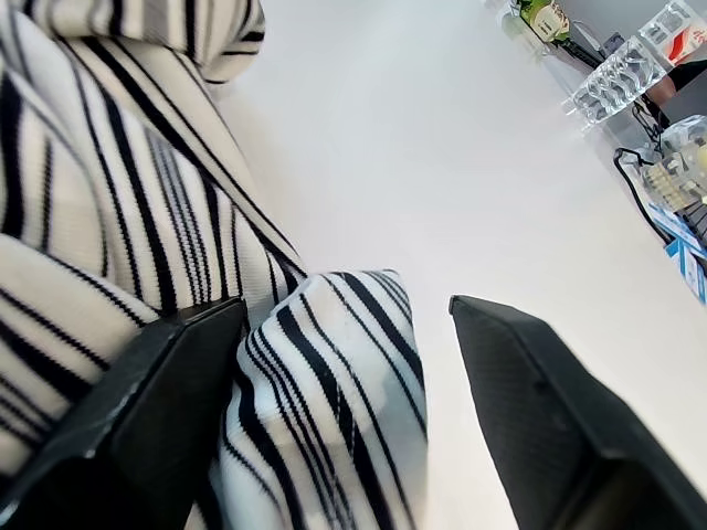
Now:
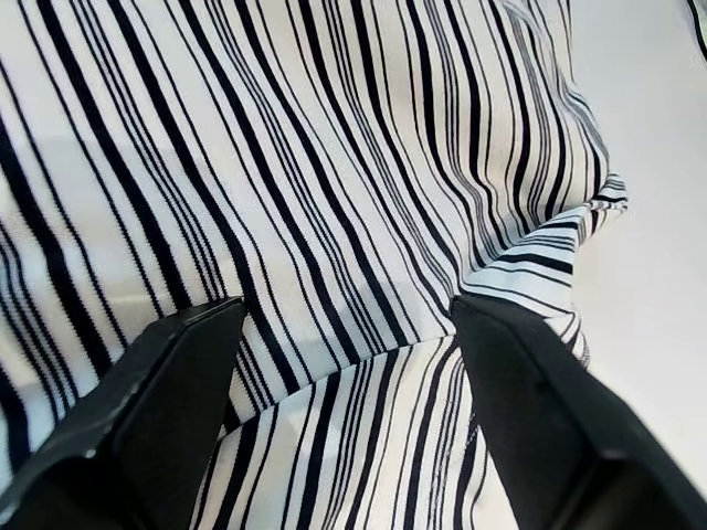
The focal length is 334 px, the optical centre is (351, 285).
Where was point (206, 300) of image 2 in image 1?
moved
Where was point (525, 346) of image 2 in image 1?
on the gripper
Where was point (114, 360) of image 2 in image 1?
on the gripper
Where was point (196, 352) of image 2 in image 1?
on the gripper
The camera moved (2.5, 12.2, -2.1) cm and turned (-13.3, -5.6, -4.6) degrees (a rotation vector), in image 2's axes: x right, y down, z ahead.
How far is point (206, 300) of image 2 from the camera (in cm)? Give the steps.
In image 1: it moved, so can't triangulate
Depth ~ 9.6 cm
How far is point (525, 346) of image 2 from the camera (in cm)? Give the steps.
In image 1: it moves with the camera, so can't triangulate
Depth ~ 6.5 cm
